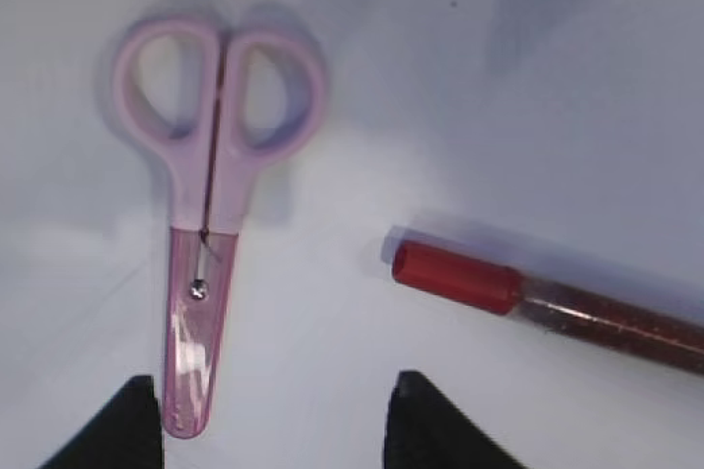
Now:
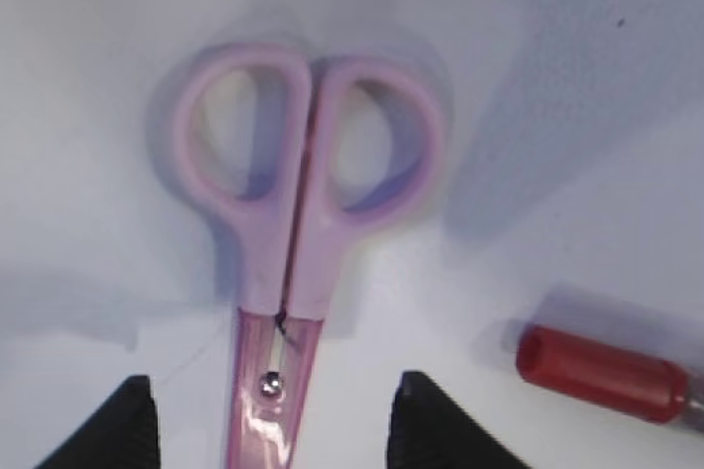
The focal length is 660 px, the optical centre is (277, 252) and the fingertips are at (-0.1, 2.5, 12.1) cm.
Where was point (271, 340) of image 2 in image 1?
[197, 251]
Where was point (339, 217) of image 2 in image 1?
[246, 152]
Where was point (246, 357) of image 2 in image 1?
[177, 266]
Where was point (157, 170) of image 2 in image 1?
[100, 114]
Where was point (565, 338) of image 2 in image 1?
[428, 250]
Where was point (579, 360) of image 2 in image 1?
[436, 264]
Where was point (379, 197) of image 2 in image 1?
[278, 137]
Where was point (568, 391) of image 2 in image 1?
[430, 290]
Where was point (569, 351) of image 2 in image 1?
[431, 260]
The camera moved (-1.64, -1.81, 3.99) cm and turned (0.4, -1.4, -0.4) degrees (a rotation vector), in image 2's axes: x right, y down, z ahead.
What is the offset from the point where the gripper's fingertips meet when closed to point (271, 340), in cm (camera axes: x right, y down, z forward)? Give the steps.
In image 1: (197, 251)
Lens distortion: small
With the camera's turn undone = (197, 251) rotated by (-0.4, 1.4, 0.4) degrees = (213, 255)
Parallax in y = 255 − 340 = -85 px
Pixels from centre = 255 − 252 = 3 px
Depth = (focal length × move down − pixels from centre × move ahead) ÷ parallax = (660 × (-1.81) − 3 × 3.99) ÷ (-85) = (-1194.6 − 11.97) ÷ (-85) = -1206.57 ÷ (-85) = 14.2 cm
Right of the camera = (x − centre x) × depth ÷ focal length = (271 − 277) × 14.2 ÷ 660 = -0.1 cm
Down from the camera = (y − centre y) × depth ÷ focal length = (340 − 252) × 14.2 ÷ 660 = 1.9 cm
From the fingertips = (right, down, depth) − fingertips = (-0.1, 1.9, 14.2) − (-0.1, 2.5, 12.1) = (0.0, -0.6, 2.1) cm
Between the fingers? no
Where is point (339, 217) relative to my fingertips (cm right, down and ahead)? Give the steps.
In image 1: (246, 152)
Lens distortion: small
With the camera's turn undone = (246, 152) rotated by (-0.4, 1.4, 0.4) degrees = (263, 157)
Parallax in x = 263 − 339 = -76 px
Pixels from centre = 263 − 277 = -14 px
Depth = (focal length × move right − pixels from centre × move ahead) ÷ parallax = (660 × (-1.64) − (-14) × 3.99) ÷ (-76) = (-1082.4 − (-55.86)) ÷ (-76) = -1026.54 ÷ (-76) = 13.5 cm
Right of the camera = (x − centre x) × depth ÷ focal length = (339 − 277) × 13.5 ÷ 660 = 1.3 cm
Down from the camera = (y − centre y) × depth ÷ focal length = (217 − 252) × 13.5 ÷ 660 = -0.7 cm
From the fingertips = (right, down, depth) − fingertips = (1.3, -0.7, 13.5) − (-0.1, 2.5, 12.1) = (1.4, -3.2, 1.4) cm
Between the fingers? no
